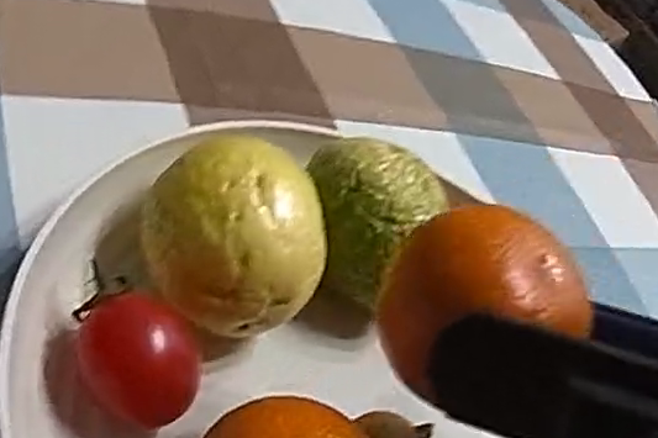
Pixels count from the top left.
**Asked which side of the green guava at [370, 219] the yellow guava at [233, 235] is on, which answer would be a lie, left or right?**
Right

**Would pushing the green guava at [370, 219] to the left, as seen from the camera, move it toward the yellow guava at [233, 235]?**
Yes

